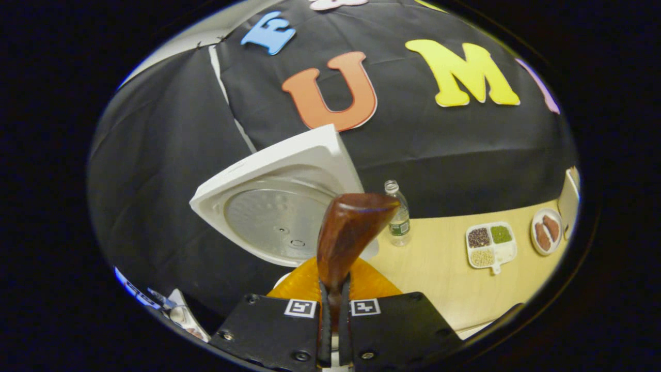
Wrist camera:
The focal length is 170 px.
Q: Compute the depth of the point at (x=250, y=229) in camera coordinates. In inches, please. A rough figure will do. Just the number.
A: 9
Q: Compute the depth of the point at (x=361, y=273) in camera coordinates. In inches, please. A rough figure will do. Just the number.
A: 4
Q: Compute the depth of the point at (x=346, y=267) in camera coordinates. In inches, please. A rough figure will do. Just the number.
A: 3
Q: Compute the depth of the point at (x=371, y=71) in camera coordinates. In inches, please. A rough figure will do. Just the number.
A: 15
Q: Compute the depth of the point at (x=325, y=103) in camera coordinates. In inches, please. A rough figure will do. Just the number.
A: 20
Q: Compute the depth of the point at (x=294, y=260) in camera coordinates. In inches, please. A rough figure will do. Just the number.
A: 11
